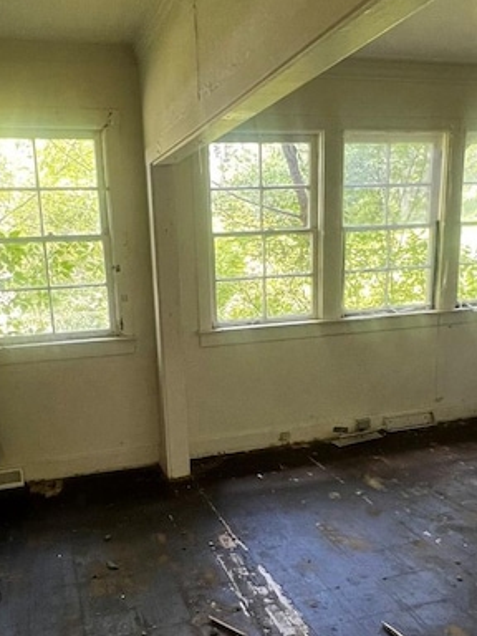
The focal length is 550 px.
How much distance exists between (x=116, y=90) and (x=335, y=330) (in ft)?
7.14

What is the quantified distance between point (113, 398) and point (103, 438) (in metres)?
0.29

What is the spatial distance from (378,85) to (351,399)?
7.30 ft

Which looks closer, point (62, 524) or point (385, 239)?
point (62, 524)

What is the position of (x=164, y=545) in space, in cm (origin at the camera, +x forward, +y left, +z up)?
(271, 39, -121)

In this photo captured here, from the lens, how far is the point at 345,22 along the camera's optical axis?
1281mm

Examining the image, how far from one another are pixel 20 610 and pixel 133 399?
65.3 inches

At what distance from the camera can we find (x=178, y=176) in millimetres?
3521

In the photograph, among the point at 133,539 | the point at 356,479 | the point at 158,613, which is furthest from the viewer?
the point at 356,479

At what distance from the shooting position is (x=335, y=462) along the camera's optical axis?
376 centimetres

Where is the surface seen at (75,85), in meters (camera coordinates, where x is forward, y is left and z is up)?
(3.40, 0.99, 1.34)

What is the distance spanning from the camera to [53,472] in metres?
3.52

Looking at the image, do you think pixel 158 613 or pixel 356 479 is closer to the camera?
pixel 158 613

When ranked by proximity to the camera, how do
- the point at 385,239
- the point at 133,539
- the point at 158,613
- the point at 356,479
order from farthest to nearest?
the point at 385,239 > the point at 356,479 > the point at 133,539 > the point at 158,613

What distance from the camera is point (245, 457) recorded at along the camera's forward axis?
12.7 feet

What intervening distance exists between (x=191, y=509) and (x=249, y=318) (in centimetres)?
145

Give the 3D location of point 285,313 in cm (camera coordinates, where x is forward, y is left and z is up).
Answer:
(408, -32, -1)

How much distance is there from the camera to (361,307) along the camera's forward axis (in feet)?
14.0

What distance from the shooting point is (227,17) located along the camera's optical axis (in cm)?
193

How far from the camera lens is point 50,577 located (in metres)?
2.44

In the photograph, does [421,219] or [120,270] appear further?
[421,219]

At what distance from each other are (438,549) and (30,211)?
2.99 meters

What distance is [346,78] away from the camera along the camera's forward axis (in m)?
4.01
